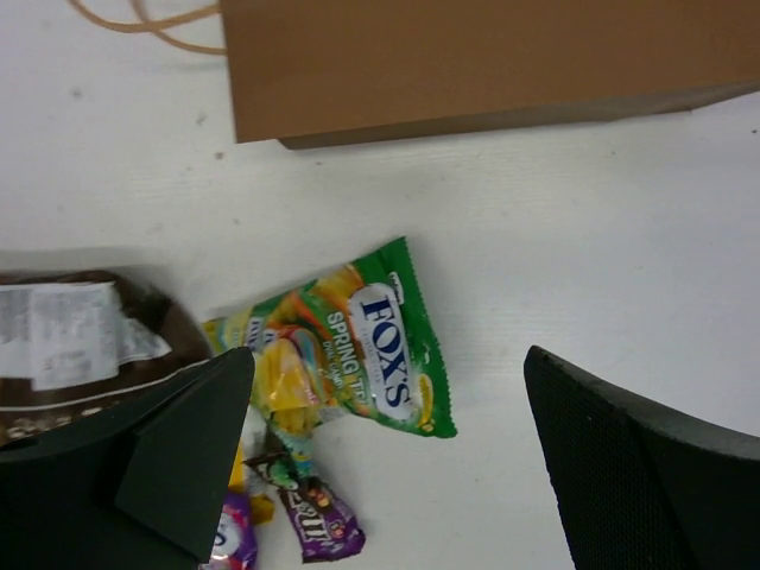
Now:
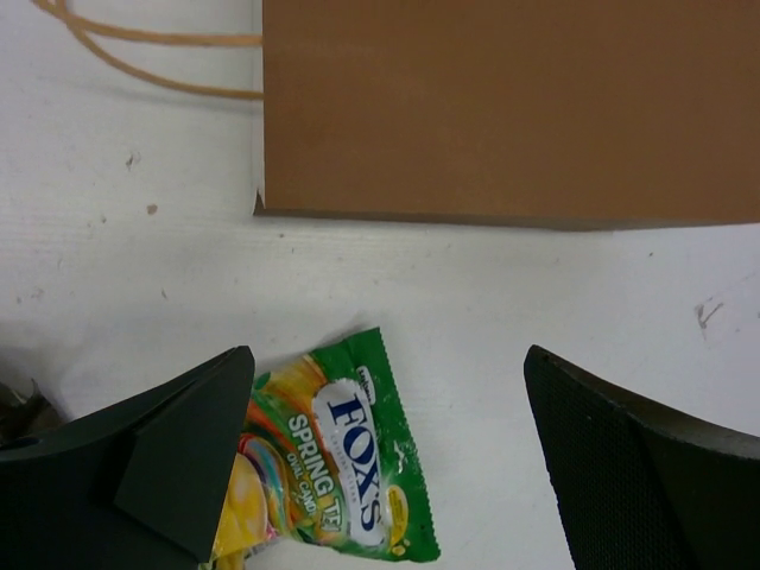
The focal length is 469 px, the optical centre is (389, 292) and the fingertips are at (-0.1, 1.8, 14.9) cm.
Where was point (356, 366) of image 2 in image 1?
[388, 272]
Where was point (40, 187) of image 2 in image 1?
[148, 150]
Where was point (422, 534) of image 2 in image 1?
[442, 415]
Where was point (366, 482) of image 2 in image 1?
[391, 368]
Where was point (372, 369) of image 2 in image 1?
[400, 274]
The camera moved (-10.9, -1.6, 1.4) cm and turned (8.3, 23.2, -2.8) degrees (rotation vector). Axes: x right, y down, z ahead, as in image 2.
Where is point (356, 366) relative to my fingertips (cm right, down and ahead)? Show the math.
In image 1: (388, 272)
Lens distortion: small
Without the rotation = (388, 272) rotated by (-8.3, -23.2, 2.8) degrees = (185, 337)
Parallax in x = 185 - 356 = -171 px
Pixels from centre = 185 - 389 = -204 px
Depth = (focal length * move right - pixels from centre * move ahead) / parallax = (469 * (-10.9) - (-204) * 1.4) / (-171) = (-5112.1 - (-285.6)) / (-171) = -4826.5 / (-171) = 28.2 cm
Right of the camera = (x - centre x) * depth / focal length = (356 - 389) * 28.2 / 469 = -2.0 cm
Down from the camera = (y - centre y) * depth / focal length = (366 - 292) * 28.2 / 469 = 4.4 cm
Offset = (right, down, depth) - fingertips = (-2.0, 4.4, 28.2) - (-0.1, 1.8, 14.9) = (-1.9, 2.6, 13.3) cm
Would closing now pinch that exact spot? no
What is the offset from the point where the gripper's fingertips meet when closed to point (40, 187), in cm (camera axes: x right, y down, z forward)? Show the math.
In image 1: (148, 150)
Lens distortion: small
Without the rotation = (148, 150) rotated by (-8.3, -23.2, 2.8) degrees = (-147, 163)
Parallax in x = -147 - 40 = -187 px
Pixels from centre = -147 - 389 = -536 px
Depth = (focal length * move right - pixels from centre * move ahead) / parallax = (469 * (-10.9) - (-536) * 1.4) / (-187) = (-5112.1 - (-750.4)) / (-187) = -4361.7 / (-187) = 23.3 cm
Right of the camera ~ -17.6 cm
Down from the camera ~ -5.3 cm
Offset = (right, down, depth) - fingertips = (-17.6, -5.3, 23.3) - (-0.1, 1.8, 14.9) = (-17.5, -7.1, 8.4) cm
Would closing now pinch that exact spot? no
